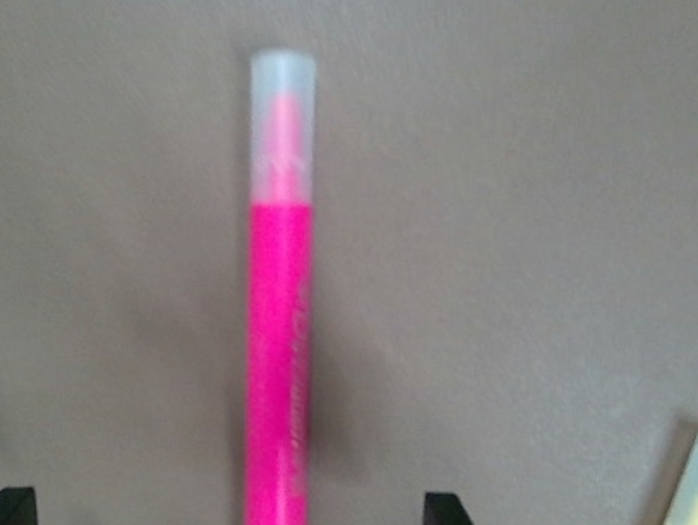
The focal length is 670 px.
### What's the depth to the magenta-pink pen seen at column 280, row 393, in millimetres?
164 mm.

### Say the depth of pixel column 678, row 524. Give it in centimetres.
17.9 cm.

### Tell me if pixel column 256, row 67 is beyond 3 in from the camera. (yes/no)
Yes.

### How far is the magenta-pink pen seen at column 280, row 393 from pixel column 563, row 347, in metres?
0.074 m.

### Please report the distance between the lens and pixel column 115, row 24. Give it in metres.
0.161 m.

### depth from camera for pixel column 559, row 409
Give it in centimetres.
17.9 cm.

